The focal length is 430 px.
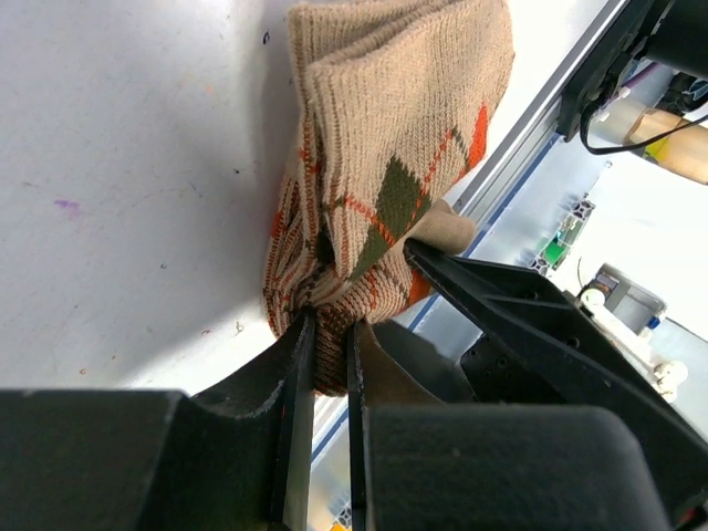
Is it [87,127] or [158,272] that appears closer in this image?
[87,127]

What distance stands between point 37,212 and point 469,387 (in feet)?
0.582

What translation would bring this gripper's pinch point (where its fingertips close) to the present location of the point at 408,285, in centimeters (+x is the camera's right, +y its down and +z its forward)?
(2.6, -1.1, 0.4)

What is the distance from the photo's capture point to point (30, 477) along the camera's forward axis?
0.100 ft

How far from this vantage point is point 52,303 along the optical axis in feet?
0.296

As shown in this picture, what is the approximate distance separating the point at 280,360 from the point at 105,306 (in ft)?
0.145

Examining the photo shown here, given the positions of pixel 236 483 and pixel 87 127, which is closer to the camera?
pixel 236 483

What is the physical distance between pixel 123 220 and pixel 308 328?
2.13 inches

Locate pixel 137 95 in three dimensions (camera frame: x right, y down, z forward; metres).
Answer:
(-0.039, -0.031, 0.078)

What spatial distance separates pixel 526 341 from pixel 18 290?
0.479 ft

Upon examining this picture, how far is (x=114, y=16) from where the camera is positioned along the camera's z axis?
2.68 inches

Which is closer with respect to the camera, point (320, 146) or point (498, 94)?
point (320, 146)

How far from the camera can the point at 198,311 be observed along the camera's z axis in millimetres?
129

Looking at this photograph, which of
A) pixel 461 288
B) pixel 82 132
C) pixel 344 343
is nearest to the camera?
pixel 82 132

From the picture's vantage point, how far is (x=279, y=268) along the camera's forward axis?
5.16 inches

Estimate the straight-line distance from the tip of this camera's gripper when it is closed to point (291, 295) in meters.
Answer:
0.023

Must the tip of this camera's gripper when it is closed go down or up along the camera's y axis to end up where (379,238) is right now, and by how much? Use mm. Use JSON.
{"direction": "up", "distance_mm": 26}

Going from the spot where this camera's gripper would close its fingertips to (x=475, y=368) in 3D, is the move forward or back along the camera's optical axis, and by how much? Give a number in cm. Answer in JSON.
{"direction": "forward", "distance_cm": 6.2}

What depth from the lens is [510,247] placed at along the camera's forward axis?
1.526ft

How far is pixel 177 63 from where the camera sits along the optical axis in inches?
3.15

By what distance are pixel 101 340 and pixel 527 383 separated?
0.163 meters

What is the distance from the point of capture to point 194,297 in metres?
0.124

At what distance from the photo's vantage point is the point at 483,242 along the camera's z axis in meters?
0.330

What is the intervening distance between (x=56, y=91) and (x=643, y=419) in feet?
0.562

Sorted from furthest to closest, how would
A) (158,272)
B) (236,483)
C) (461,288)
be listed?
(461,288), (158,272), (236,483)

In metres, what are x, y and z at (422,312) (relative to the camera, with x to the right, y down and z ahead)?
(0.050, 0.032, 0.313)

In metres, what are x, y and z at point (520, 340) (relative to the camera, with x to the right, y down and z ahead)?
(0.060, 0.026, 0.154)
